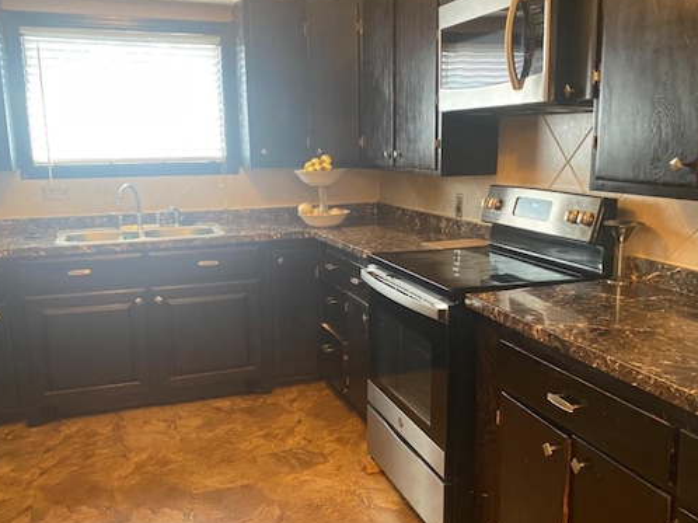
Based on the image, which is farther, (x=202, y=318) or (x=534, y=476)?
(x=202, y=318)

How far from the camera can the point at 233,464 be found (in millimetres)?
2913

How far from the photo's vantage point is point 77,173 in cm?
381

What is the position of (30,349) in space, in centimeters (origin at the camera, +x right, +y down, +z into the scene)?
(-151, 42, 330)

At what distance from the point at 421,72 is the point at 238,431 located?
186 centimetres

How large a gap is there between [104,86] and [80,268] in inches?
43.9

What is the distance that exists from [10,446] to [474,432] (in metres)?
2.20

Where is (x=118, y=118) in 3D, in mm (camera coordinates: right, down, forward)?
(-1278, -794, 3864)

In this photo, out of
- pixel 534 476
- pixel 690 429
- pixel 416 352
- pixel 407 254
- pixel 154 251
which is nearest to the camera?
pixel 690 429

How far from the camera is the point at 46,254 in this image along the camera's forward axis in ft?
10.6

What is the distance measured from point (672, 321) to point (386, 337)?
1148 millimetres

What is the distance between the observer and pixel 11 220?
12.1 feet

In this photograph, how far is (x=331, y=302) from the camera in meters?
3.49

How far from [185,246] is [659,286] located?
7.37ft

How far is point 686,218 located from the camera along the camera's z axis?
6.67ft

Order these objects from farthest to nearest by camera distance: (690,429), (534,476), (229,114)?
(229,114) > (534,476) > (690,429)

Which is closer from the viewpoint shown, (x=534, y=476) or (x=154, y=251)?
(x=534, y=476)

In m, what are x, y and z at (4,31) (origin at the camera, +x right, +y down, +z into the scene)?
(-1.76, -1.18, 3.61)

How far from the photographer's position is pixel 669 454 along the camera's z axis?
1.32m

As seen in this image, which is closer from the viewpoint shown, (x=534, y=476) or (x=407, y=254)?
(x=534, y=476)

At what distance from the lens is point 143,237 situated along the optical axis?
3.55 meters

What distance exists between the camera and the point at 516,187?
2706 millimetres

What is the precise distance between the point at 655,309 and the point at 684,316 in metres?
0.09
